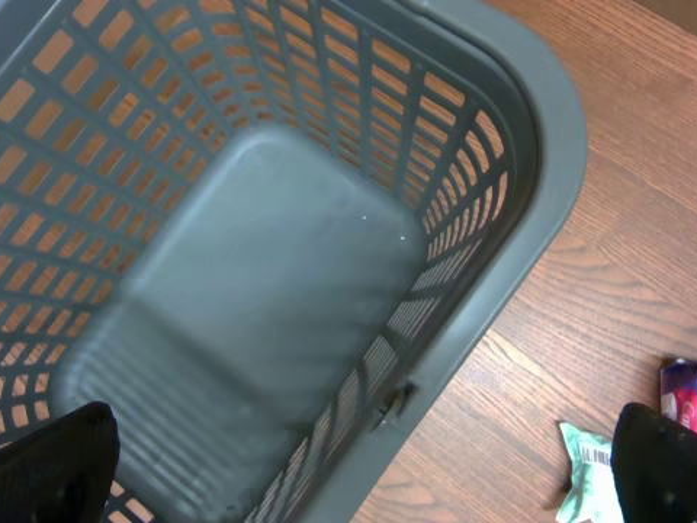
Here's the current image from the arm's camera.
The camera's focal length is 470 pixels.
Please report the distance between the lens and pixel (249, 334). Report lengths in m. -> 0.457 meters
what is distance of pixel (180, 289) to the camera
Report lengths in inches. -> 18.4 inches
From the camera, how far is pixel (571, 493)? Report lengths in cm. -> 42.4 centimeters
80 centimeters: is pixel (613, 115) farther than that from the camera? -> no
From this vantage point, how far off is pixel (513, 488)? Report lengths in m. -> 0.436 meters
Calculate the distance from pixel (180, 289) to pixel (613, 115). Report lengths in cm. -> 47.3 centimeters
